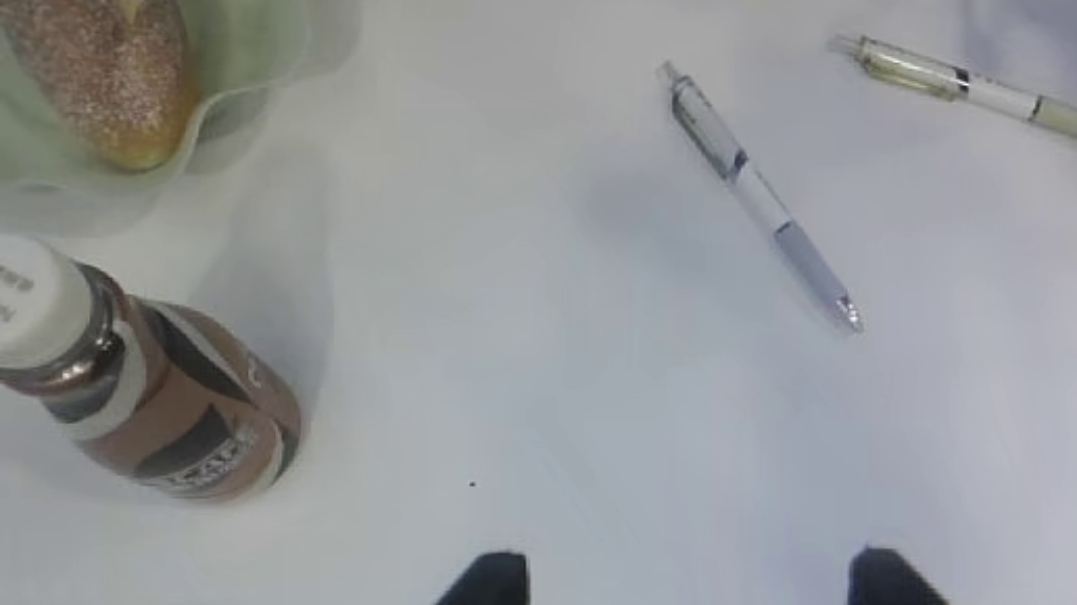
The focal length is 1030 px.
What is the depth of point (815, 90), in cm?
46.9
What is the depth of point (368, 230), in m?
0.435
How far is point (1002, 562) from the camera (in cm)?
41.0
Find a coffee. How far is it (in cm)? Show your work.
Position in the image: (168, 422)
Endpoints: (96, 463), (167, 302)
Apparent size = √((167 − 96)² + (463 − 302)²) = 176 px
True size ≈ 5.4 cm
Depth = focal length × true size / apparent size = 1030 × 5.4 / 176 = 31.6 cm
